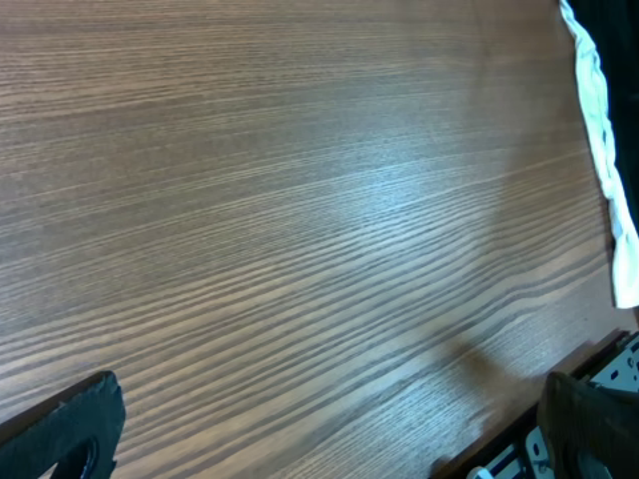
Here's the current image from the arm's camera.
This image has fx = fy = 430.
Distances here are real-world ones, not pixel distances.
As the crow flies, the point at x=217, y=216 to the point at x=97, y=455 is 22.9 centimeters.
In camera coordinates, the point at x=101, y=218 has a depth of 27.4 centimeters.
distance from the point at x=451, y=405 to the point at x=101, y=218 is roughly 31.5 centimeters
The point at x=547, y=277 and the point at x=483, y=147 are 15.7 centimeters apart.
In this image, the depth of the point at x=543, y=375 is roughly 43.2 centimeters.
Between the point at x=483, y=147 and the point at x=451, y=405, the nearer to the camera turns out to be the point at x=451, y=405.
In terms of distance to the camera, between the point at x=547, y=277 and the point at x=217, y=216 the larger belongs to the point at x=547, y=277.
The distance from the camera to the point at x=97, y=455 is 8.7 centimeters.
